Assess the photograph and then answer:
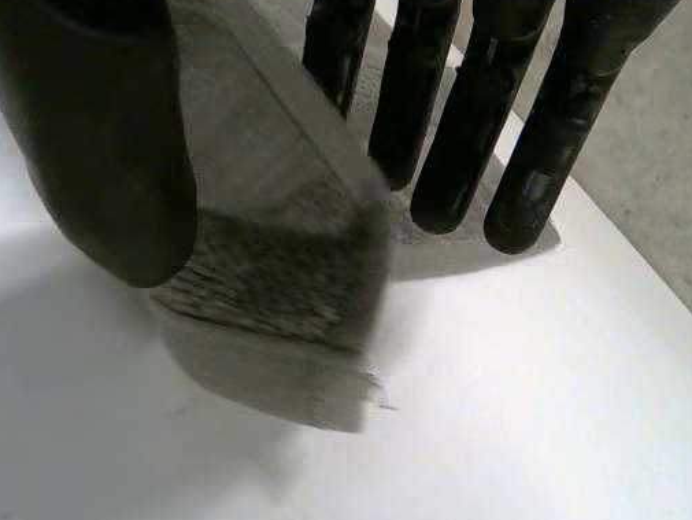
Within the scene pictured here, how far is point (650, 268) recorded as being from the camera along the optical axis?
1.834 feet

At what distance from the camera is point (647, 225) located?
0.571 m

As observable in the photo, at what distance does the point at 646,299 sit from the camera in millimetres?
488

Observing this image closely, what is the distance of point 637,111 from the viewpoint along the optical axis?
54.6 centimetres

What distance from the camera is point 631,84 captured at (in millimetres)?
542

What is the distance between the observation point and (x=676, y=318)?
50.6 centimetres

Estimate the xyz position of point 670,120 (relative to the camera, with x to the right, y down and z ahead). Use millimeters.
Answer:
(322, -139, 534)

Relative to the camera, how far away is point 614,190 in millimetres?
577

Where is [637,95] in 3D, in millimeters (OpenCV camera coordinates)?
(294, -166, 542)

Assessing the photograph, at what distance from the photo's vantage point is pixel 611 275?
1.573 feet

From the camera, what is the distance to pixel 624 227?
0.582 metres
